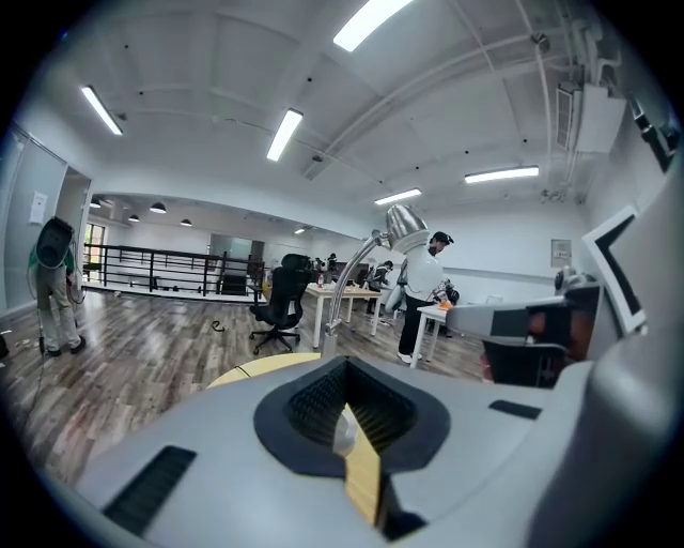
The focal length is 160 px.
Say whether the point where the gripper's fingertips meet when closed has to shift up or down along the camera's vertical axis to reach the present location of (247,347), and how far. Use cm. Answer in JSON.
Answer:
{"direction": "down", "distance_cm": 80.6}

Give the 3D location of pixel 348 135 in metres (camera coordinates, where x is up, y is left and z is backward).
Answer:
(2.581, -0.065, -2.446)

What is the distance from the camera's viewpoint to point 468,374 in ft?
5.048

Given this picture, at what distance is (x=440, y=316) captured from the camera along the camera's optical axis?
1415mm

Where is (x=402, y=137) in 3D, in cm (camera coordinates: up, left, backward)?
(238.4, -98.7, -222.2)

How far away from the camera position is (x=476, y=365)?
67.37 inches

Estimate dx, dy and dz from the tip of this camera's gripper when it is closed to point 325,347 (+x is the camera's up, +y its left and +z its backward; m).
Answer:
(-0.065, 0.040, -0.139)

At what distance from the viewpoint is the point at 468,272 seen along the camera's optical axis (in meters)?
3.210

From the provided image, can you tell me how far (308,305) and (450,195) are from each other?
4.532 m

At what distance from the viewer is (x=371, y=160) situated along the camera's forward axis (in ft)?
9.811

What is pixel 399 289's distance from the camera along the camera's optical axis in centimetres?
208.7

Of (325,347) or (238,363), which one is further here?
(238,363)

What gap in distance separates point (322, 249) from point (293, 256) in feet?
14.707

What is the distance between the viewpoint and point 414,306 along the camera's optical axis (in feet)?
6.174

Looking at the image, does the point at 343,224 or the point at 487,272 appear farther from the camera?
the point at 343,224

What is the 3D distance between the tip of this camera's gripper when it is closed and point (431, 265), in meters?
0.158

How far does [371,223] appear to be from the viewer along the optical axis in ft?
17.338

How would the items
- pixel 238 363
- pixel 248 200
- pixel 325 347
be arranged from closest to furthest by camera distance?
pixel 325 347
pixel 238 363
pixel 248 200

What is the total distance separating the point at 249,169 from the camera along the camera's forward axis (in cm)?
303.9

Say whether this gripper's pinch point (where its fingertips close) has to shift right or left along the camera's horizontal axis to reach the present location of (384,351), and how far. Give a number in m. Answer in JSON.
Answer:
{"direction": "right", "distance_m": 0.539}

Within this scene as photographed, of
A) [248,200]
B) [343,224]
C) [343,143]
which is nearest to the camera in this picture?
[343,143]

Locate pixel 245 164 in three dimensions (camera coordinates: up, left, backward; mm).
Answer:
(2550, 2304, -2949)

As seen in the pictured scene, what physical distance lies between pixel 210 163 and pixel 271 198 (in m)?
1.668

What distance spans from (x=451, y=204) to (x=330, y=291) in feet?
12.357

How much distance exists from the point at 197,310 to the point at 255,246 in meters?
3.006

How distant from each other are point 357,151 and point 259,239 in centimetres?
388.6

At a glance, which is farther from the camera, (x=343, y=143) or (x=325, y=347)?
(x=343, y=143)
